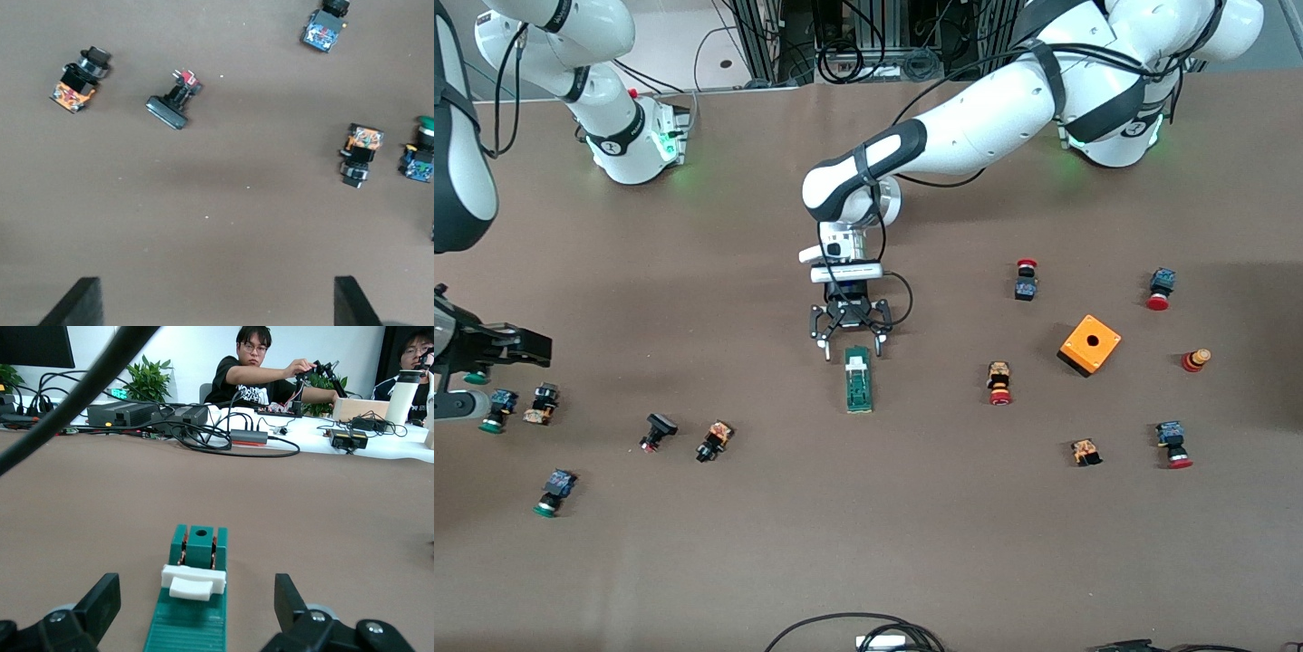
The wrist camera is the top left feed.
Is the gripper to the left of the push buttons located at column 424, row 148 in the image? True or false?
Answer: True
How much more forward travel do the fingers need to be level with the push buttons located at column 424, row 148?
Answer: 0.330 m.
